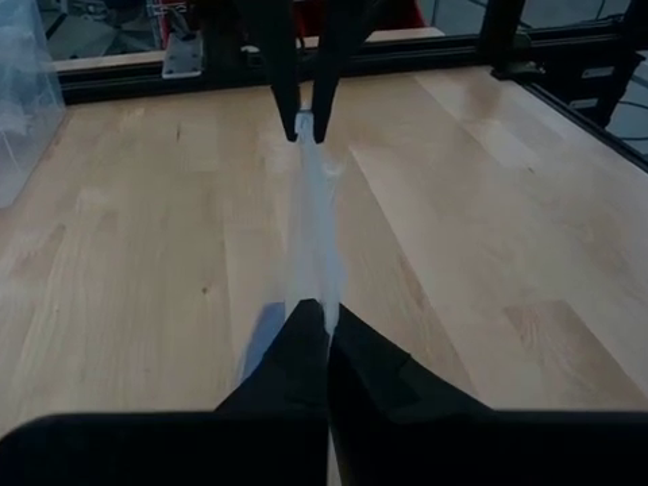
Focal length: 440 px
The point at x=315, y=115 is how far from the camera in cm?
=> About 19.3 cm.
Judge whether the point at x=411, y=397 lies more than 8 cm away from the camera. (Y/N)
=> N.
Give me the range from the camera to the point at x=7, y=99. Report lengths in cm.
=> About 37.6 cm.
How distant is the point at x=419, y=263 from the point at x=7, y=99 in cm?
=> About 39.2 cm.
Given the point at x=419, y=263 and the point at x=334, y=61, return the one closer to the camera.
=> The point at x=334, y=61.
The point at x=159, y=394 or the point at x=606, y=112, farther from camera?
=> The point at x=606, y=112.
